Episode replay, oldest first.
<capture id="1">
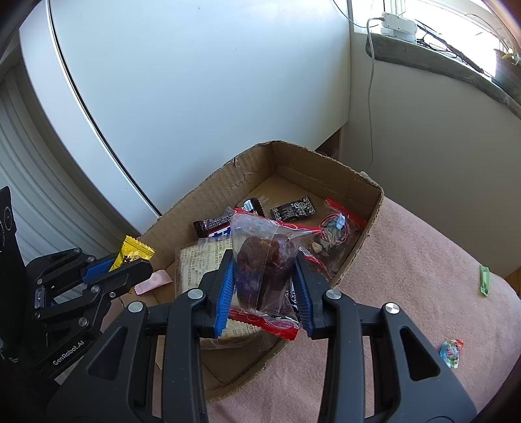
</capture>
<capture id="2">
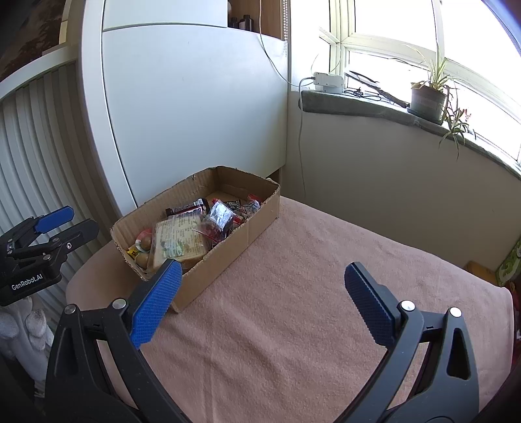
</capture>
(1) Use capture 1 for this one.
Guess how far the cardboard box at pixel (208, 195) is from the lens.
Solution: approximately 0.233 meters
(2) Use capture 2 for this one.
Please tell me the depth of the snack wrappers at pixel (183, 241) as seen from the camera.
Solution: approximately 0.255 meters
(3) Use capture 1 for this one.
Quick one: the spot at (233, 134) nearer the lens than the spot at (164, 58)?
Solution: no
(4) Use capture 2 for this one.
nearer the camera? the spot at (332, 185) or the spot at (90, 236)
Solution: the spot at (90, 236)
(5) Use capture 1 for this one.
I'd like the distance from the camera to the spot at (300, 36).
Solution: approximately 0.278 meters
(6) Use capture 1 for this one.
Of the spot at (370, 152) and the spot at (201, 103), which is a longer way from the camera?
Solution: the spot at (370, 152)
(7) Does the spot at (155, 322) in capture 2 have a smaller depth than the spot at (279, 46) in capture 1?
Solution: yes
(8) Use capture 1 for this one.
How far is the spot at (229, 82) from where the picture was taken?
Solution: approximately 0.250 meters
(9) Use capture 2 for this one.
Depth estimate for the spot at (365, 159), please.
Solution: approximately 0.616 meters
